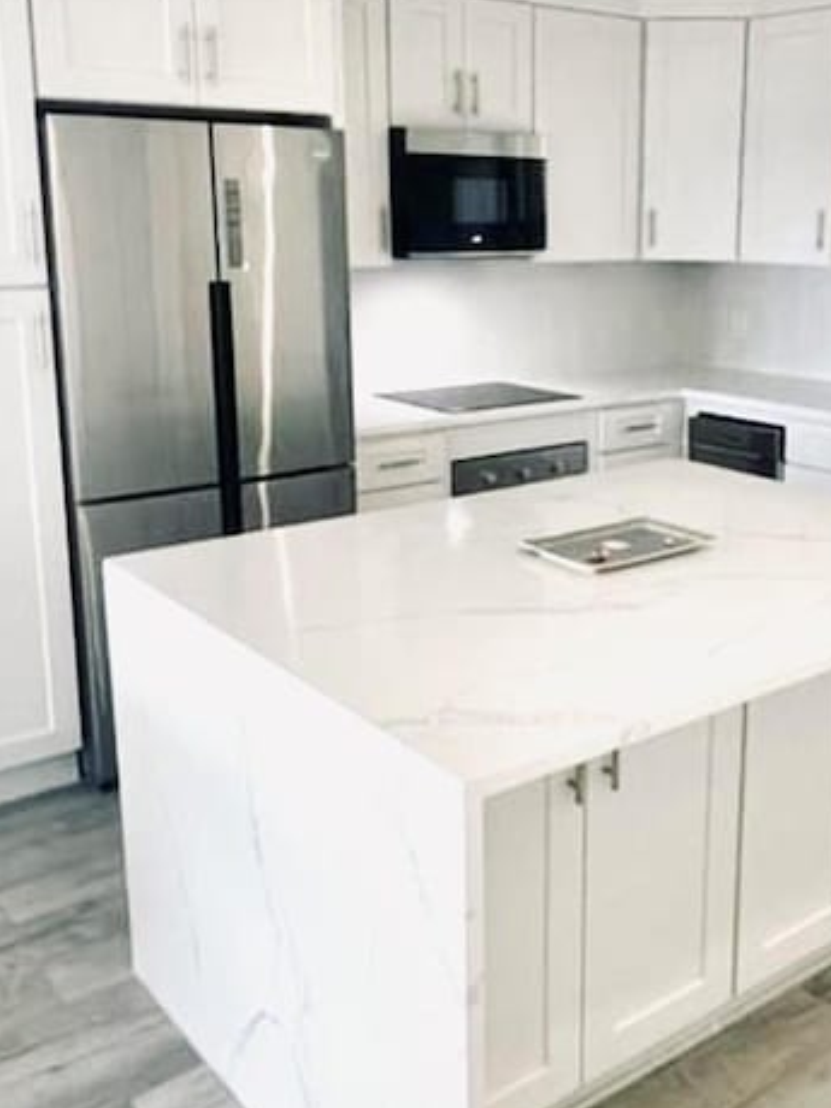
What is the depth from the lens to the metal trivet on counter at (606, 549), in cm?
250.6
